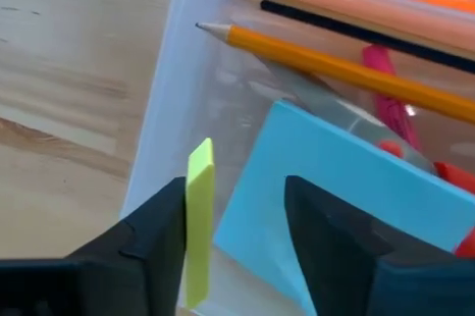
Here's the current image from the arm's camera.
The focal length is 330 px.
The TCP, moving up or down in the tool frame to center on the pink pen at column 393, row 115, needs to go 2 centimeters up.
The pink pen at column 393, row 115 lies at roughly 13 centimeters from the camera.
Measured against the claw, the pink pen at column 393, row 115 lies right.
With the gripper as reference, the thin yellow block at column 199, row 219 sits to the left.
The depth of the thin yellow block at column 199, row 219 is 10 centimeters.
